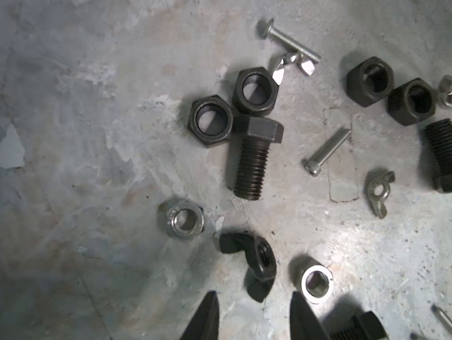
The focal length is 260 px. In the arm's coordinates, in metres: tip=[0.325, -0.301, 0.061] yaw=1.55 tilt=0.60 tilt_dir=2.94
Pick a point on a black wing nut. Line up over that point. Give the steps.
Black wing nut: pixel (261, 257)
Going straight down, the gripper lands at: (247, 268)
Error right in the image ≈ 0.007 m
Error up in the image ≈ 0.004 m
Image right, in the arm's axes = (cos(yaw), sin(yaw)) = (cos(1.55), sin(1.55)) = (0.021, 1.000)
Image up, in the arm's axes = (-sin(yaw), cos(yaw)) = (-1.000, 0.021)
Move = error right * image right + error up * image up = 0.007 * (0.021, 1.000) + 0.004 * (-1.000, 0.021) = (-0.004, 0.007) m
Target = tip + move = (0.325, -0.301) + (-0.004, 0.007) = (0.321, -0.294) m
Length of the move = sqrt((-0.004)^2 + 0.007^2) = 0.008 m
Already lined up (within 0.02 m)? 0.008 < 0.02, so yes
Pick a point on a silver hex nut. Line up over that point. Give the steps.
Silver hex nut: pixel (316, 282)
Going straight down, the gripper lands at: (247, 268)
Error right in the image ≈ 0.041 m
Error up in the image ≈ -0.014 m
Image right, in the arm's axes = (cos(yaw), sin(yaw)) = (cos(1.55), sin(1.55)) = (0.021, 1.000)
Image up, in the arm's axes = (-sin(yaw), cos(yaw)) = (-1.000, 0.021)
Move = error right * image right + error up * image up = 0.041 * (0.021, 1.000) + (-0.014) * (-1.000, 0.021) = (0.015, 0.041) m
Target = tip + move = (0.325, -0.301) + (0.015, 0.041) = (0.340, -0.260) m
Length of the move = sqrt(0.015^2 + 0.041^2) = 0.044 m
Already lined up (within 0.02 m)? 0.044 >= 0.02, so no
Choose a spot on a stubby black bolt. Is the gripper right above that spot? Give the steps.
Stubby black bolt: pixel (252, 158)
Going straight down, the gripper lands at: (247, 268)
Error right in the image ≈ 0.002 m
Error up in the image ≈ 0.051 m
Image right, in the arm's axes = (cos(yaw), sin(yaw)) = (cos(1.55), sin(1.55)) = (0.021, 1.000)
Image up, in the arm's axes = (-sin(yaw), cos(yaw)) = (-1.000, 0.021)
Move = error right * image right + error up * image up = 0.002 * (0.021, 1.000) + 0.051 * (-1.000, 0.021) = (-0.051, 0.003) m
Target = tip + move = (0.325, -0.301) + (-0.051, 0.003) = (0.274, -0.298) m
Length of the move = sqrt((-0.051)^2 + 0.003^2) = 0.051 m
Lined up (within 0.02 m)? 0.051 >= 0.02, so no
